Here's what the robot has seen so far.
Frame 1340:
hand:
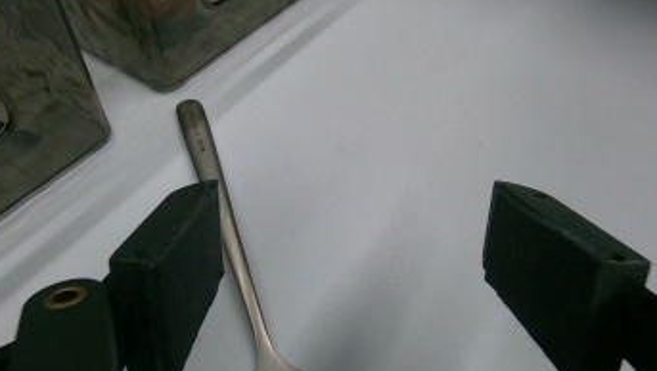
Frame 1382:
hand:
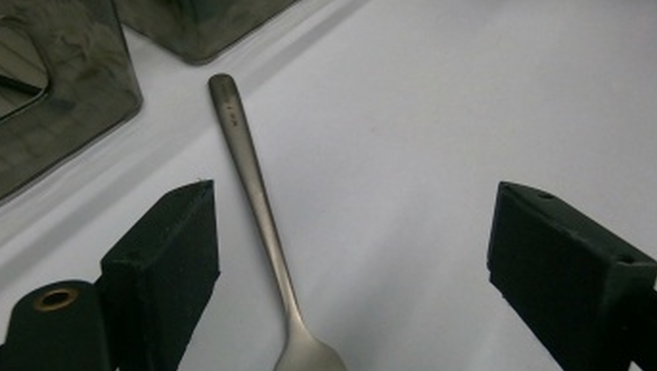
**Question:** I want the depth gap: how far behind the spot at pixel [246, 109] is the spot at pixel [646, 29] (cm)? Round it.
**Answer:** about 8 centimeters

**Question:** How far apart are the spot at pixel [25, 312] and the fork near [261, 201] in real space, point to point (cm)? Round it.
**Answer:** about 10 centimeters

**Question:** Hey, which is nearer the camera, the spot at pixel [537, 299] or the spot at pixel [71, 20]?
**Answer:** the spot at pixel [537, 299]

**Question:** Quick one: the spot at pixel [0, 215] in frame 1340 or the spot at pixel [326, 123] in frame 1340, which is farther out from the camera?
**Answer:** the spot at pixel [326, 123] in frame 1340

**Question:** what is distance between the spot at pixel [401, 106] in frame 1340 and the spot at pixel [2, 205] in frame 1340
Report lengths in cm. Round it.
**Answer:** about 18 centimeters

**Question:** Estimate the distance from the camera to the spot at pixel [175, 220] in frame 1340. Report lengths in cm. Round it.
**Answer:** about 8 centimeters

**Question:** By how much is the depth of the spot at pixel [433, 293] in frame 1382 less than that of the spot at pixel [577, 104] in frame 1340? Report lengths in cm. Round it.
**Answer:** 8 centimeters

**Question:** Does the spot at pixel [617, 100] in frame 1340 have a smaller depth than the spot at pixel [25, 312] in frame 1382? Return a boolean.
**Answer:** false

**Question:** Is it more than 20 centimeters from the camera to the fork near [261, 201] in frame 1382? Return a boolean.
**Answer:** false

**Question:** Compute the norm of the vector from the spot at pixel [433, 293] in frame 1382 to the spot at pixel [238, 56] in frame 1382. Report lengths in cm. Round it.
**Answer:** about 15 centimeters

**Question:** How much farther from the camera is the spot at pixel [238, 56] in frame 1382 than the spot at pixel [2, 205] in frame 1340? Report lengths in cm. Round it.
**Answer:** 6 centimeters

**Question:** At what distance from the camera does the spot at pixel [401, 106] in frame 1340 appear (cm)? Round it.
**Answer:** about 22 centimeters

